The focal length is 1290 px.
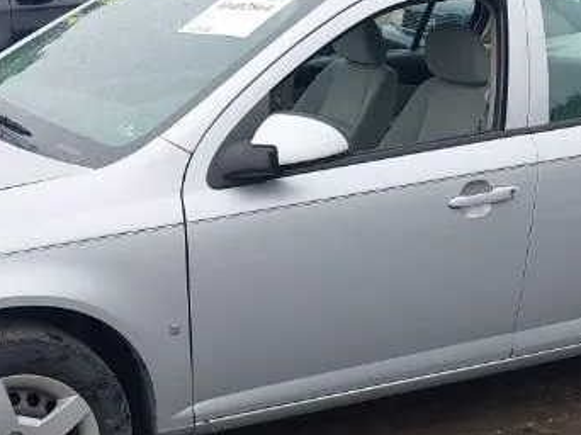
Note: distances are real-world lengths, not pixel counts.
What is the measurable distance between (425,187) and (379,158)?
0.17 metres

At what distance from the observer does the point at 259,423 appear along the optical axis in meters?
4.49

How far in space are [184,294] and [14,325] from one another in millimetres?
506

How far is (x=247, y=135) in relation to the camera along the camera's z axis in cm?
391

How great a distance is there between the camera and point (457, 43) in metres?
4.68

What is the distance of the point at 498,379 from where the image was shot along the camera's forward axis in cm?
535

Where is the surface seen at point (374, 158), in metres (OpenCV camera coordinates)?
(0.27, -0.18, 4.17)

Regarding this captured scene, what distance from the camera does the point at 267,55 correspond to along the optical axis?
13.3 ft

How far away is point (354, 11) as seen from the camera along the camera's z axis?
423 cm

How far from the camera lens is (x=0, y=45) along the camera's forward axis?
919 cm

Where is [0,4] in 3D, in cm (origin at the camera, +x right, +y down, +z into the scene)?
(-207, -151, 931)

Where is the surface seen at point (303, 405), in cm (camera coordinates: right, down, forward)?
(4, 60, 413)

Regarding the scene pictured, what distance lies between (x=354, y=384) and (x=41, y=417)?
1.07 meters

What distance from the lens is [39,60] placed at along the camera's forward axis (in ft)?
15.6

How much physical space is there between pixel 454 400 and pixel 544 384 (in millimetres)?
450

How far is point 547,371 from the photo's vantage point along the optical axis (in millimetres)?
5478
